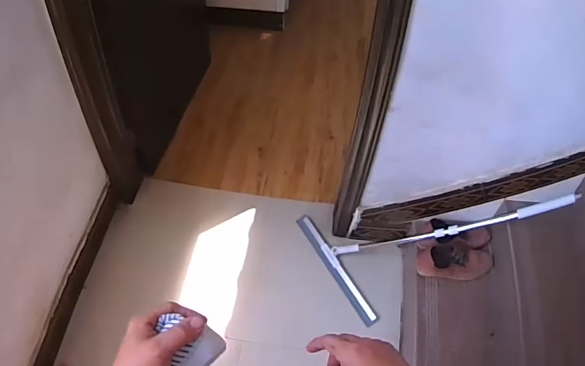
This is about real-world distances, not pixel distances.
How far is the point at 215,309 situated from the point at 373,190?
2.033 ft

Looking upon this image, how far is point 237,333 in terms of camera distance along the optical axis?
4.313 feet

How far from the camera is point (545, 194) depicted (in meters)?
1.181

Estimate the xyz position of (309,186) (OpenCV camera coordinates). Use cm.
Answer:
(6.4, 1.3, 167.4)

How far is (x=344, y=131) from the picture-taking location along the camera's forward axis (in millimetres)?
1862

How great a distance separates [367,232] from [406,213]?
162 mm

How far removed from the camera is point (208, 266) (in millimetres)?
1450

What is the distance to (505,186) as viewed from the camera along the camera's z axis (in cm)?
124.0

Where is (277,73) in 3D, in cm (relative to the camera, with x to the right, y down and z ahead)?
(-7.2, -52.7, 204.9)

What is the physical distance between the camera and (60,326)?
119.7cm

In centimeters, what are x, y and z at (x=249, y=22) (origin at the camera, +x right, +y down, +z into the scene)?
(-21.4, -81.7, 209.2)

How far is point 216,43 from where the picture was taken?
6.718 feet

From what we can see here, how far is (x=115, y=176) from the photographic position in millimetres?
1406

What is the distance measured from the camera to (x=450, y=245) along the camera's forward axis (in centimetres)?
129.2

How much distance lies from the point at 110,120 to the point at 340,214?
821 millimetres
